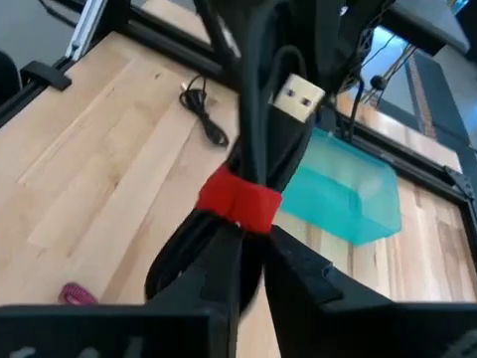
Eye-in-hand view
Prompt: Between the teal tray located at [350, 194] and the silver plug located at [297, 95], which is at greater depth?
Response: teal tray

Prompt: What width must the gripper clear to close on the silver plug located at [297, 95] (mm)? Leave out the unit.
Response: 12

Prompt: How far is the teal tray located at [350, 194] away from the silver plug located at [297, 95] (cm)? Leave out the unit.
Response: 46.8

